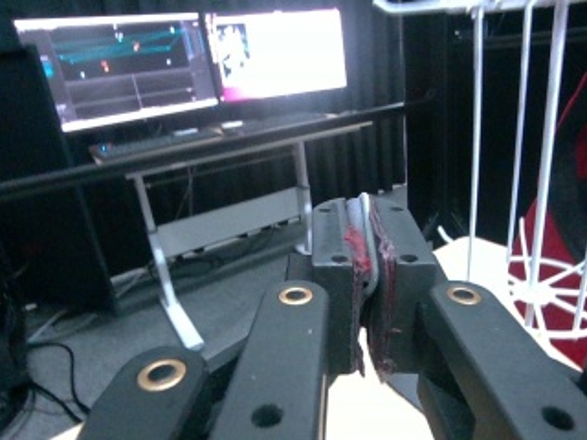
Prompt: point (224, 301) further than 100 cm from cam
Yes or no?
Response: yes

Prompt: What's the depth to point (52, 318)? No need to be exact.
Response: approx. 184 cm

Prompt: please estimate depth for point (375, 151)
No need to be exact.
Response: approx. 280 cm

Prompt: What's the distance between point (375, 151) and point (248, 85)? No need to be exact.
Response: approx. 133 cm

